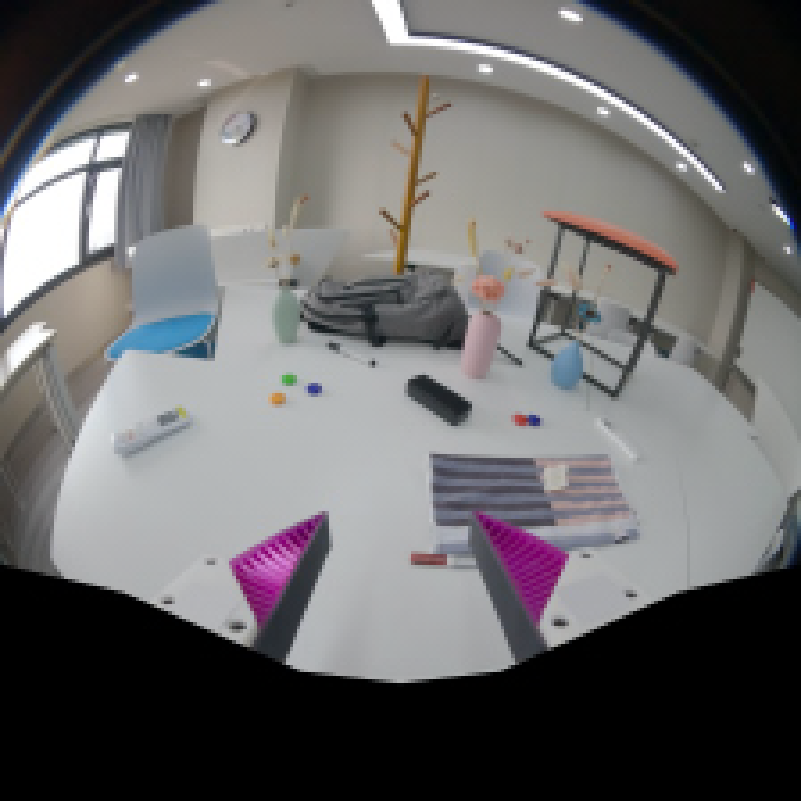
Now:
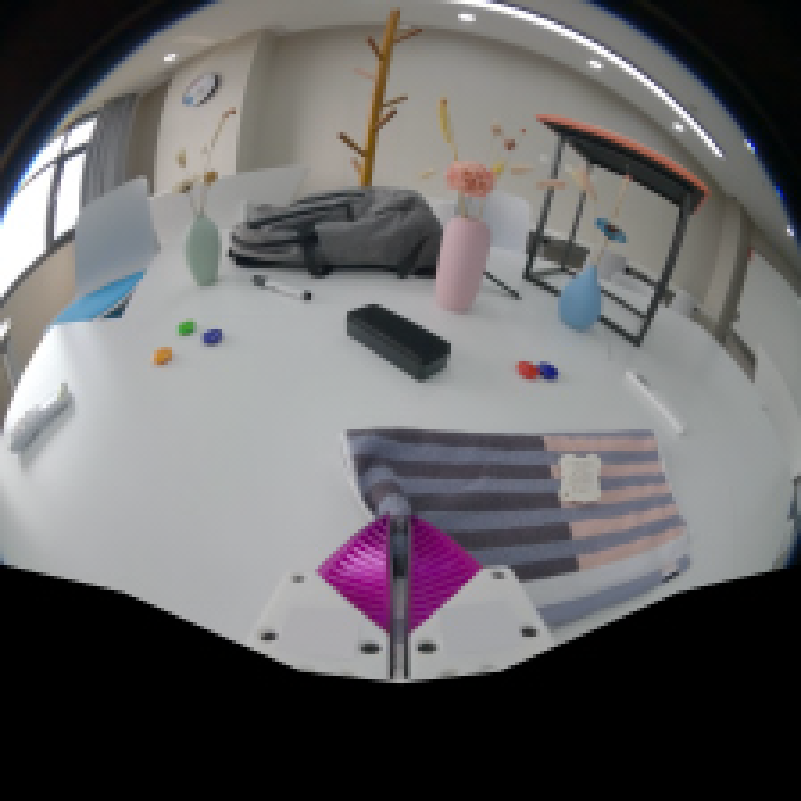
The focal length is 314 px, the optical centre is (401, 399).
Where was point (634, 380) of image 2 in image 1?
[601, 424]
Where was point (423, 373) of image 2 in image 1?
[455, 421]
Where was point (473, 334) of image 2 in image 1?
[487, 394]
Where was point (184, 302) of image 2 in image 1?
[272, 355]
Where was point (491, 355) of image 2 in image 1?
[498, 410]
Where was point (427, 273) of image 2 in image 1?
[455, 345]
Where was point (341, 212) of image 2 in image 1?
[393, 296]
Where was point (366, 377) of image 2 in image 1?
[422, 422]
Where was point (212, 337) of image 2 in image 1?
[315, 389]
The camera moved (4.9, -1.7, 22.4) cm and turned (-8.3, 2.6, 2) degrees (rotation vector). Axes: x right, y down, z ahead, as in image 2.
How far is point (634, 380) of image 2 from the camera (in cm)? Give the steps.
In image 1: (601, 424)
Lens distortion: too large to triangulate
Depth by eye ≈ 40.4 cm
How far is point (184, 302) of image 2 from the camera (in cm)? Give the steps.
In image 1: (272, 355)
Lens distortion: too large to triangulate
Depth by eye ≈ 44.0 cm
